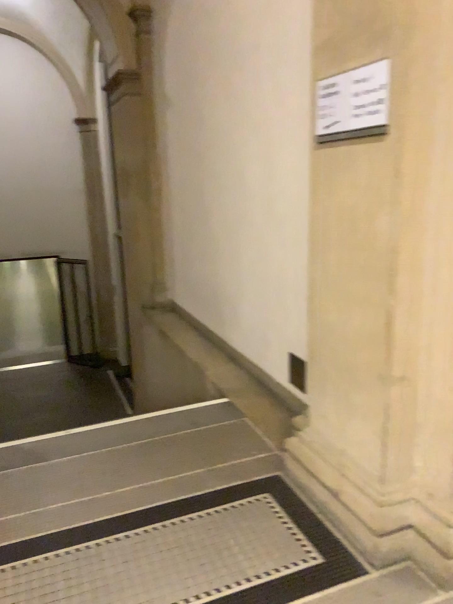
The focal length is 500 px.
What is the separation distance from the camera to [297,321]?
2.92 metres

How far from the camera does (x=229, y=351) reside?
13.8ft

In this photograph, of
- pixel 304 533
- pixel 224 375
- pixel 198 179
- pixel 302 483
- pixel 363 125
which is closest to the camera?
pixel 363 125

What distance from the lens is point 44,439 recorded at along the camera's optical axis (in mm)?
2883

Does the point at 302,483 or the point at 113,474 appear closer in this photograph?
the point at 302,483

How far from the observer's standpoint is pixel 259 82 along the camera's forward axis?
3.07 m

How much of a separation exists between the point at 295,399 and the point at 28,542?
1687mm

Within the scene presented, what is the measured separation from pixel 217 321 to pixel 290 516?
2283 mm

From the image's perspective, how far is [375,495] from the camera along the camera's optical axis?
1.98 m

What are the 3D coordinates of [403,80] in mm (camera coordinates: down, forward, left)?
(-716, 1634, -572)

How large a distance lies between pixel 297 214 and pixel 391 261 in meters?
1.14

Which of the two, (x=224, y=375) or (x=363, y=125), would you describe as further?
(x=224, y=375)

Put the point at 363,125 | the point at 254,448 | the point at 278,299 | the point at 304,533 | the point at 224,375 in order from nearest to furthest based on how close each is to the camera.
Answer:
the point at 363,125
the point at 304,533
the point at 254,448
the point at 278,299
the point at 224,375

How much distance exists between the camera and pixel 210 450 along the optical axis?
9.03ft

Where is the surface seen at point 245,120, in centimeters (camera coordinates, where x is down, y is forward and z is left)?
(-119, 333, -12)

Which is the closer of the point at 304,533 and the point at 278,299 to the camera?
the point at 304,533

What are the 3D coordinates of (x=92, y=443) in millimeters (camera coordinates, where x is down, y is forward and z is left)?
(816, 2859, 771)

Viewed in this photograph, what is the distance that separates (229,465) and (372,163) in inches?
65.0

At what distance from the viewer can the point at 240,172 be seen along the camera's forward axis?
350 cm

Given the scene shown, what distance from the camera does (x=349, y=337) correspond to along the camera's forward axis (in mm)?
2012

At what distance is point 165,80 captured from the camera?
16.4 ft

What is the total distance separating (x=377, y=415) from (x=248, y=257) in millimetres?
1842

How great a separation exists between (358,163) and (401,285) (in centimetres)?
47
